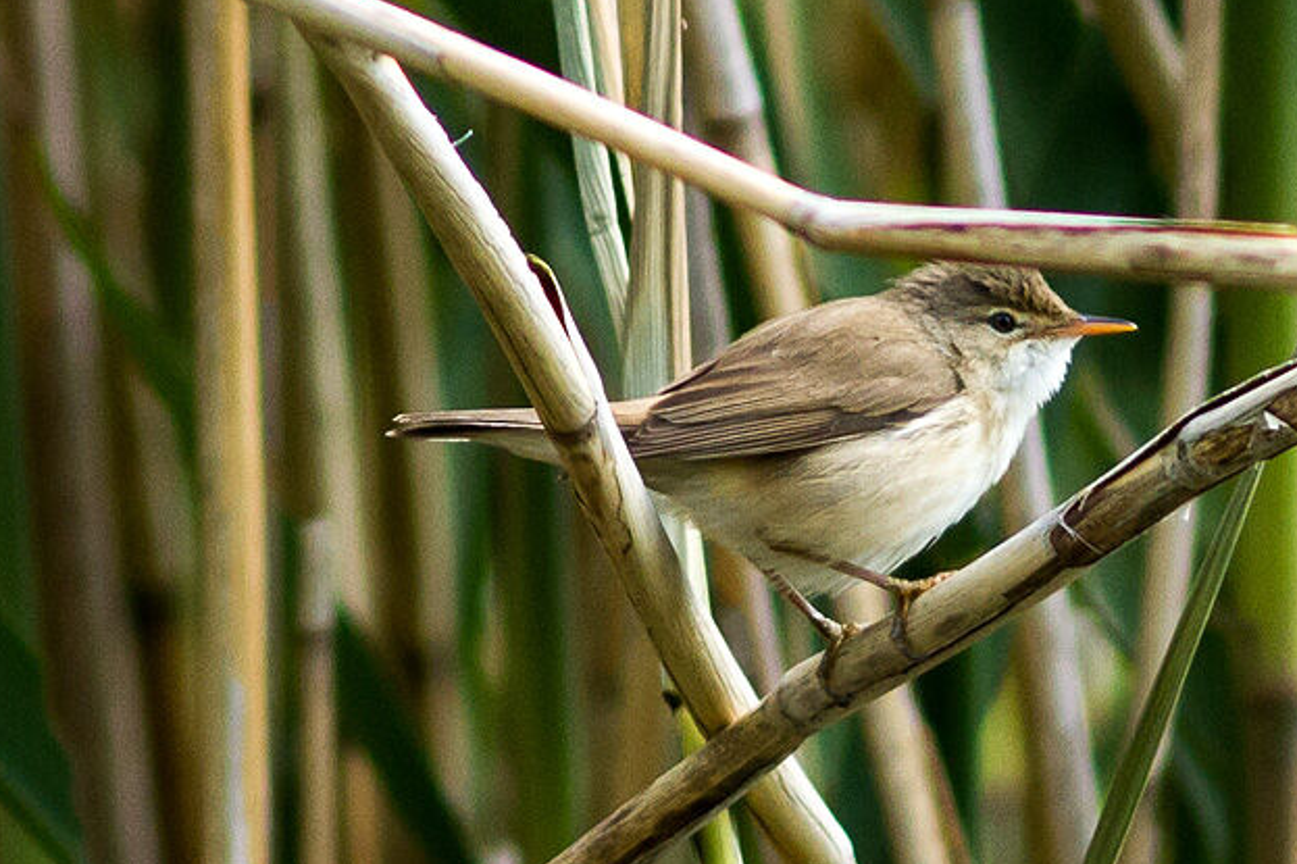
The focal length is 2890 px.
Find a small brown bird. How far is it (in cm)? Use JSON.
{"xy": [837, 425], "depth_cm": 56.9}
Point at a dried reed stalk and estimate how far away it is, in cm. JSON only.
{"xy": [914, 648], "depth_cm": 41.5}
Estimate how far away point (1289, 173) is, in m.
0.584
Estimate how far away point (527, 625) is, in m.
0.664
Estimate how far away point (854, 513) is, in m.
0.557
